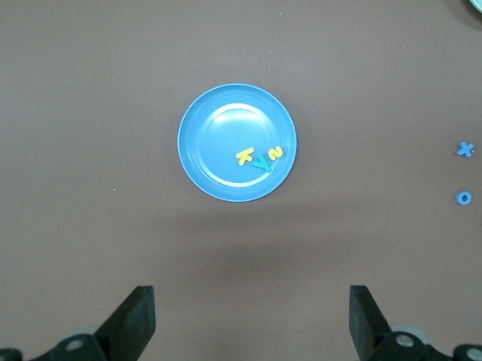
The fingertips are 42.4cm off the table.
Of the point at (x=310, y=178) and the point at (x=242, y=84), the point at (x=242, y=84) is higher.
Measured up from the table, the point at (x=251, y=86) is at 2.9cm.
